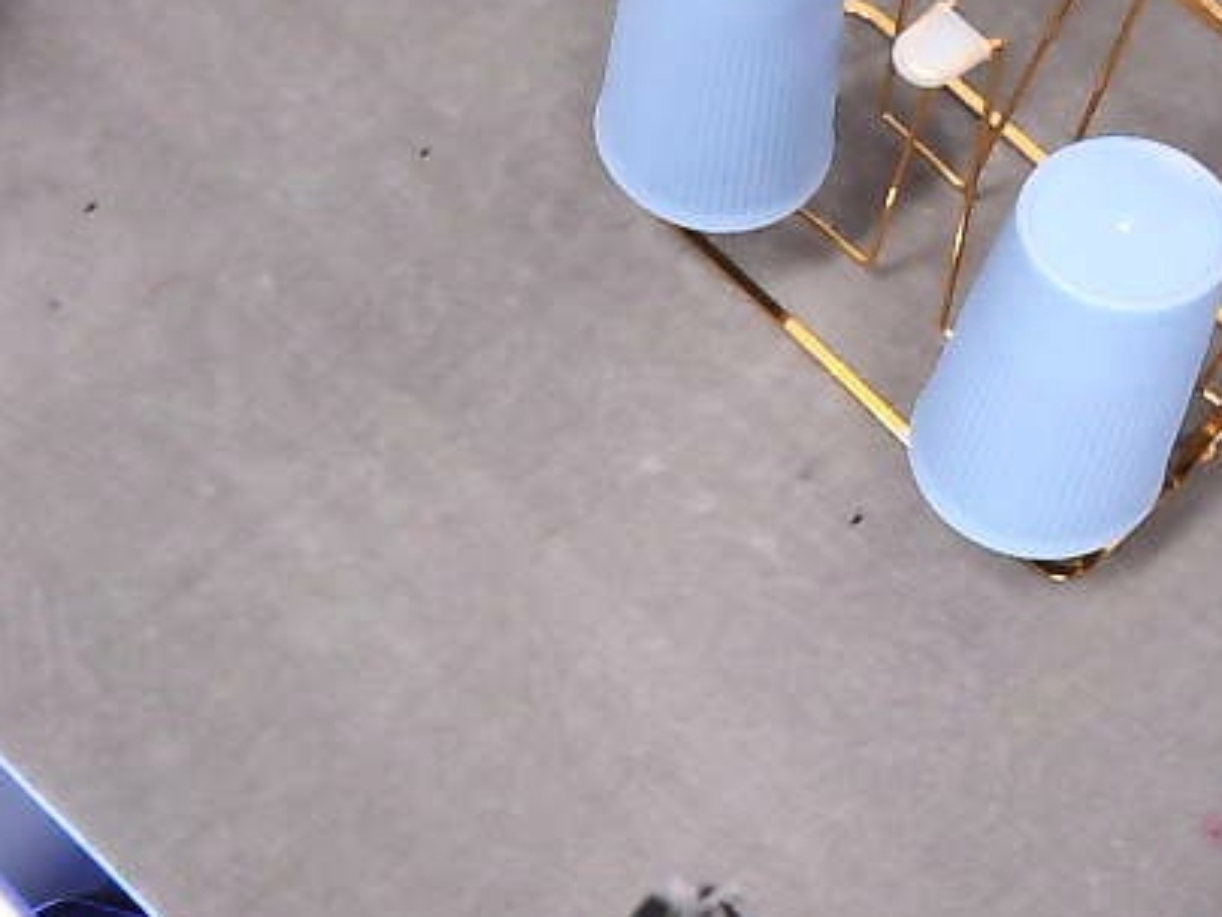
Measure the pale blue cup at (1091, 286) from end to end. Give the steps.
True size ≈ 12.5 cm
Endpoints: (1003, 552), (1140, 142)
Size in pixels = √((1140 − 1003)² + (552 − 142)²) = 432 px
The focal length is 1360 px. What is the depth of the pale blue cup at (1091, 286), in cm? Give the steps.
Distance = focal length × true size ÷ size in pixels = 1360 × 12.5 ÷ 432 = 39.4 cm
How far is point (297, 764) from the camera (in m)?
0.438
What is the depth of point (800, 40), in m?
0.400
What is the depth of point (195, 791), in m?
0.433
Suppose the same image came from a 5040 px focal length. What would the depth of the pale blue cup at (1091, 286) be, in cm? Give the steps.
Distance = focal length × true size ÷ size in pixels = 5040 × 12.5 ÷ 432 = 145.8 cm
